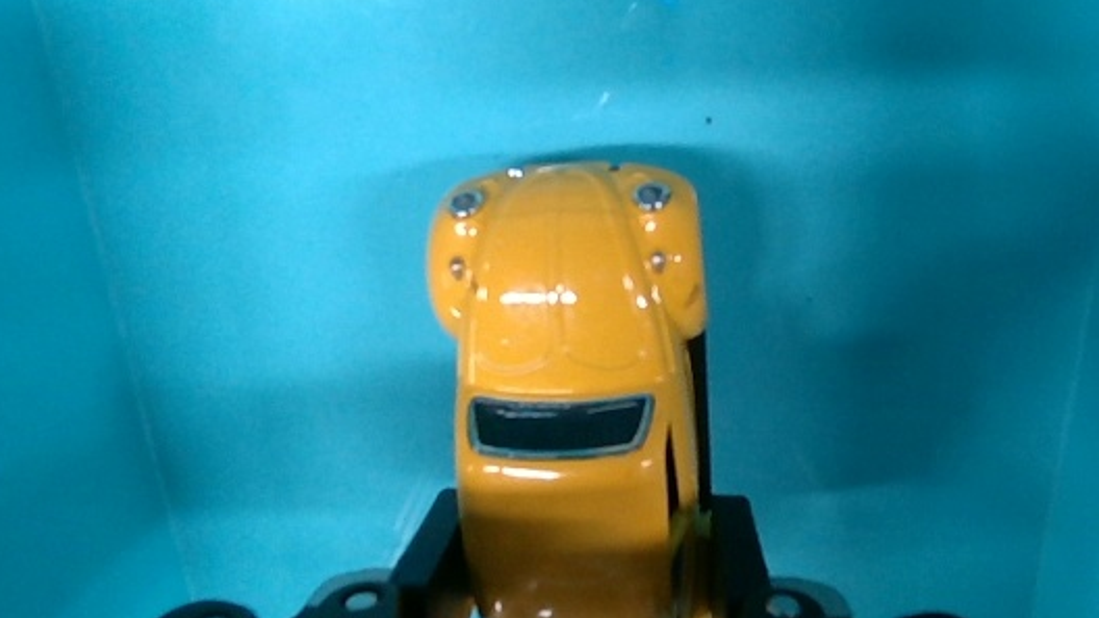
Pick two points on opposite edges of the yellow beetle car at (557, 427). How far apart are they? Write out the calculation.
Real span ~ 4.0 cm
Endpoints: (457, 432), (696, 421)
Span in the image = sqrt((696 - 457)**2 + (432 - 421)**2) = 239 px
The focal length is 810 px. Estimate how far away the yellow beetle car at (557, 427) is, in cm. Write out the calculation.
Depth = focal length * real span / span in the image = 810 * 4.0 / 239 = 13.6 cm
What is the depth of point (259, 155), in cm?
16.7
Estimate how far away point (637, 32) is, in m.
0.16
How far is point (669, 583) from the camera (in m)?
0.14
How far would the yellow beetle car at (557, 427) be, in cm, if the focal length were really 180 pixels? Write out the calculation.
Depth = focal length * real span / span in the image = 180 * 4.0 / 239 = 3.0 cm
